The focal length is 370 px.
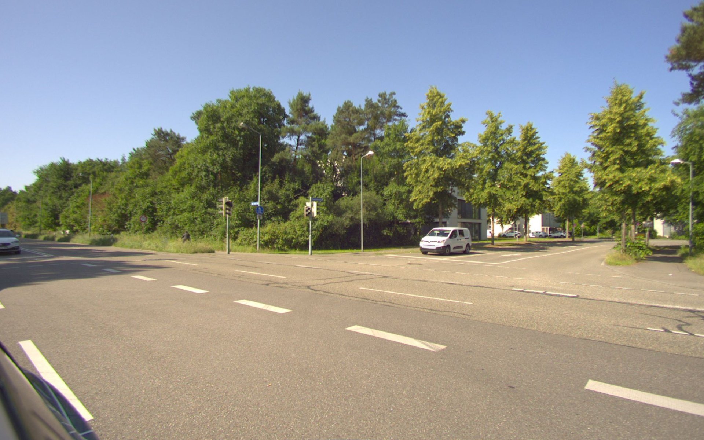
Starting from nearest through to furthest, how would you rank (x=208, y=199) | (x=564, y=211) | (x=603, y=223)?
1. (x=208, y=199)
2. (x=564, y=211)
3. (x=603, y=223)

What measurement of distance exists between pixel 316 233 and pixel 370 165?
1196cm

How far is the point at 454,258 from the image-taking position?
21.8 m

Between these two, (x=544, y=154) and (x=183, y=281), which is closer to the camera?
(x=183, y=281)

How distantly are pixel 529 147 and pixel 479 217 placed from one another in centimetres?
1488

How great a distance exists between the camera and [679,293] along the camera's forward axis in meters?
9.79

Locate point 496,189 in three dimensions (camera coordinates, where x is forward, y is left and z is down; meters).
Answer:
(36.12, -14.83, -2.81)

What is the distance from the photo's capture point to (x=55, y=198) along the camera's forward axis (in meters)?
72.8

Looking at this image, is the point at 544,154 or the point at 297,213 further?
the point at 544,154

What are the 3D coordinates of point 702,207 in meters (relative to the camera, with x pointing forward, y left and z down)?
(26.95, -26.21, -0.83)

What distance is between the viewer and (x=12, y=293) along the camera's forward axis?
8.42m

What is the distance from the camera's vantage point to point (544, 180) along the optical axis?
145 ft

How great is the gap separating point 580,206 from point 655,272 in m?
43.0

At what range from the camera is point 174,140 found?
46.8 m

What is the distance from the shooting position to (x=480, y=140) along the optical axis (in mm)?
37282

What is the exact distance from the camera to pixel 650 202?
71.1ft

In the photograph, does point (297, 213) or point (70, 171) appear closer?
point (297, 213)

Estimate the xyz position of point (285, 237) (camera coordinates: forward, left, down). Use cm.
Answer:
(2687, 452, 135)

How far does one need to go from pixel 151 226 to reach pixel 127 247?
17407mm

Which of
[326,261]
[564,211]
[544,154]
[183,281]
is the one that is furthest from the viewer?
[564,211]

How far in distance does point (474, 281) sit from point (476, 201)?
2813 centimetres

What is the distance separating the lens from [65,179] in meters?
74.2

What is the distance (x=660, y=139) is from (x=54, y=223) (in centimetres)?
9658
